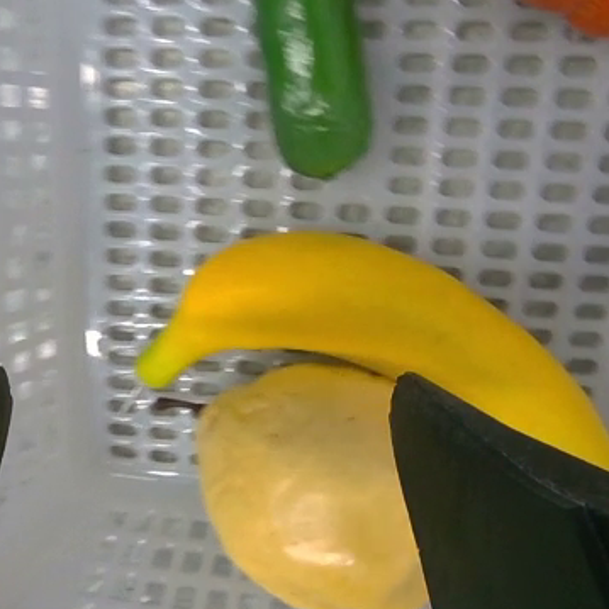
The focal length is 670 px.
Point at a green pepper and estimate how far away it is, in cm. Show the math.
Location: (309, 27)
Opposite edges: (259, 44), (358, 28)
Size in pixels = √((358 − 259)² + (44 − 28)²) = 100 px
Physical size ≈ 2.8 cm
Distance = focal length × physical size ÷ size in pixels = 670 × 2.8 ÷ 100 = 18.8 cm
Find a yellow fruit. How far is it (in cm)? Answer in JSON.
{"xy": [301, 487], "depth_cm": 17.7}
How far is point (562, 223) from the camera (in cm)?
21.3
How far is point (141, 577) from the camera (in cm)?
21.3
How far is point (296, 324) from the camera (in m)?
0.199
